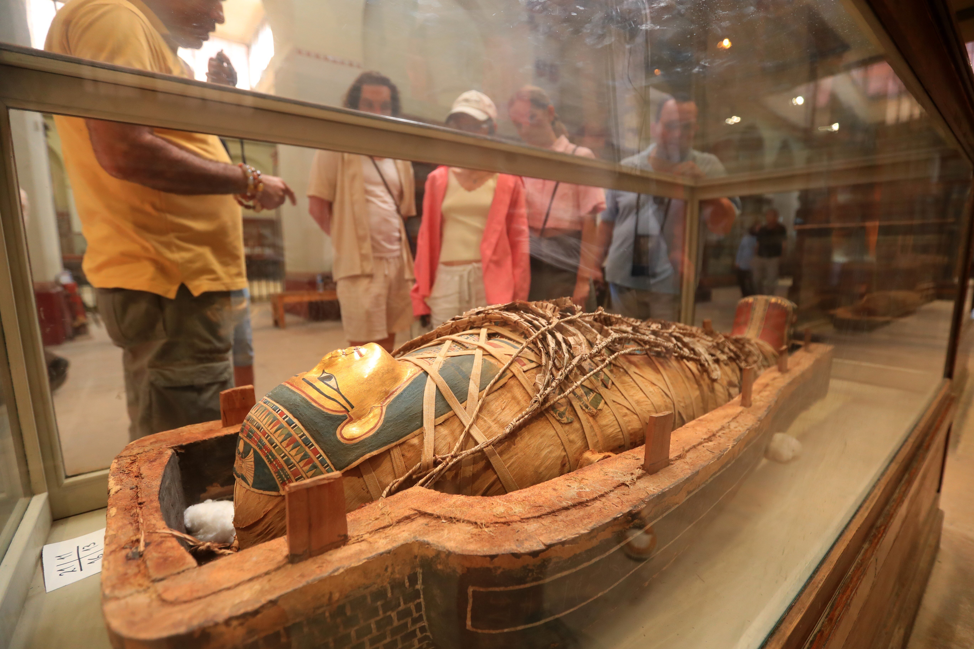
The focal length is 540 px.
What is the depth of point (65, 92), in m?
0.741
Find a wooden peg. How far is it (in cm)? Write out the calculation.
Position in the image: (316, 516)
Edges: (304, 559), (326, 473)
Size in pixels = sqrt((326 - 304)^2 + (559 - 473)^2) = 89 px
Actual size: about 7.6 cm
Depth = focal length * actual size / size in pixels = 540 * 7.6 / 89 = 46.1 cm
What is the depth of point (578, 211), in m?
1.175
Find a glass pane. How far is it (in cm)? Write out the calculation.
Position in the image: (289, 262)
Edges: (36, 291), (679, 232)
Size in pixels = sqrt((679 - 36)^2 + (291 - 232)^2) = 646 px
Actual size: about 121.0 cm
Depth = focal length * actual size / size in pixels = 540 * 121.0 / 646 = 101.1 cm
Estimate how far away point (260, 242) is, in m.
1.050
